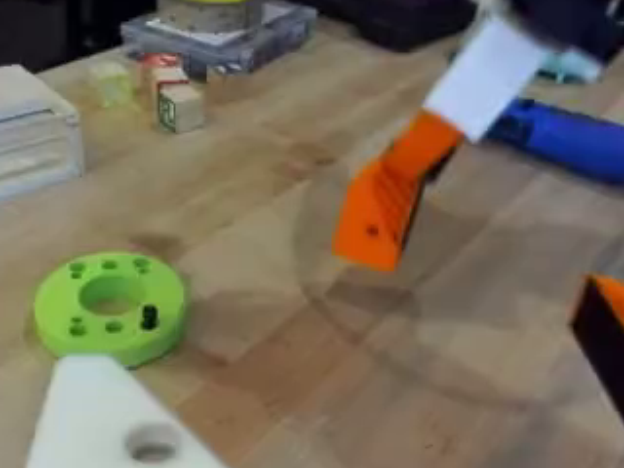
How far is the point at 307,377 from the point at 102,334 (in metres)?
0.115

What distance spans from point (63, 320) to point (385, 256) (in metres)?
0.182

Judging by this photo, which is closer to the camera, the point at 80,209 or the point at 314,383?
the point at 314,383

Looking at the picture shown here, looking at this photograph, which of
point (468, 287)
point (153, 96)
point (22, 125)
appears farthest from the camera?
point (153, 96)

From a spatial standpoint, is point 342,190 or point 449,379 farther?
point 342,190

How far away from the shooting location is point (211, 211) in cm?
52.2

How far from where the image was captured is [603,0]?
328 millimetres

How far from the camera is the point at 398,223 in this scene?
15.50 inches

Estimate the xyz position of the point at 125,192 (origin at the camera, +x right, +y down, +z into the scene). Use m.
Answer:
(-0.141, -0.032, 0.530)

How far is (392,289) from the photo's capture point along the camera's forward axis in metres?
0.468

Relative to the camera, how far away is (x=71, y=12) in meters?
2.708

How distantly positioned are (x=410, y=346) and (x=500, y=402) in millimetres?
59

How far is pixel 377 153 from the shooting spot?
625 mm

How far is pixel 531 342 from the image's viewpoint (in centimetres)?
44.1

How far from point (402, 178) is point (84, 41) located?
107.05 inches

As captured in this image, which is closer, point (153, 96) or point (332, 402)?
point (332, 402)

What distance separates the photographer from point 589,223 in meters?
0.562

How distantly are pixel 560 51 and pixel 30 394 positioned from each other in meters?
0.305

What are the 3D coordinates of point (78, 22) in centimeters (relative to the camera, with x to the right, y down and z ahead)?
(-90.6, -82.1, 273.2)

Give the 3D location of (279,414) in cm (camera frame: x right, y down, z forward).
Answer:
(-1.7, 9.5, 36.9)

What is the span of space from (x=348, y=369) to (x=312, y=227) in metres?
0.144

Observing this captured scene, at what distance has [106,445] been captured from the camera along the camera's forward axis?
104 mm

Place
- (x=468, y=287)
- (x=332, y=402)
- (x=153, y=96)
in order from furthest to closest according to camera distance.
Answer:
(x=153, y=96)
(x=468, y=287)
(x=332, y=402)
